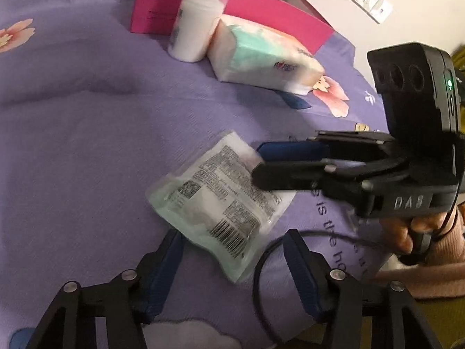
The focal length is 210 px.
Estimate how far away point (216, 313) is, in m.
0.106
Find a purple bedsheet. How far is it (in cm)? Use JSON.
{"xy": [60, 149], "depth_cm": 11.0}
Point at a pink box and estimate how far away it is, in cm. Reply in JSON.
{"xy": [268, 14], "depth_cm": 21.2}
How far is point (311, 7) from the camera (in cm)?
27.3
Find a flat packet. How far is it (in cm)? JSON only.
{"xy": [219, 201], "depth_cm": 13.6}
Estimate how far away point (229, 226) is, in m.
0.131
